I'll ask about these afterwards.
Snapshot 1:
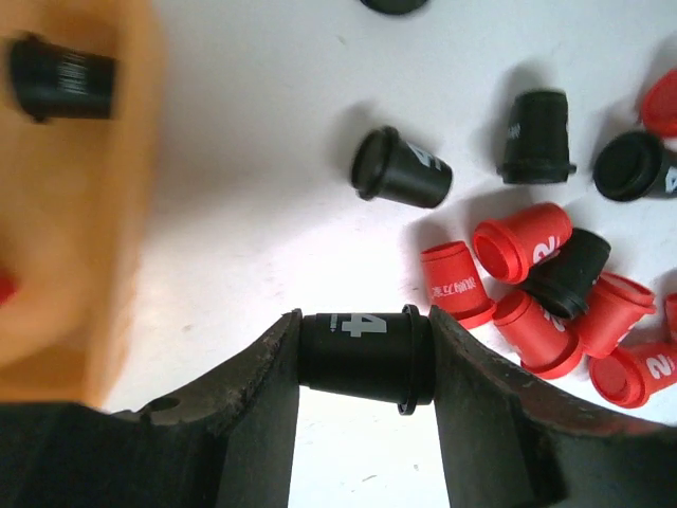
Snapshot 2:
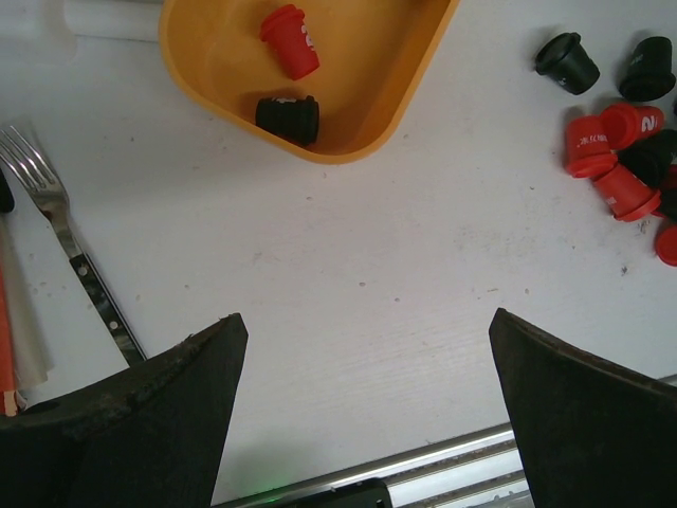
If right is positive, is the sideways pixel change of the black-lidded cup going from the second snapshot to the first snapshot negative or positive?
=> Negative.
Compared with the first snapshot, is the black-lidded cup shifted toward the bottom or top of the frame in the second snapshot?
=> Top.
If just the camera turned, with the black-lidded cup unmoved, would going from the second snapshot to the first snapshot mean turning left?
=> No.
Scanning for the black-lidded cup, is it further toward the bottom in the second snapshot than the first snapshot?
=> No.
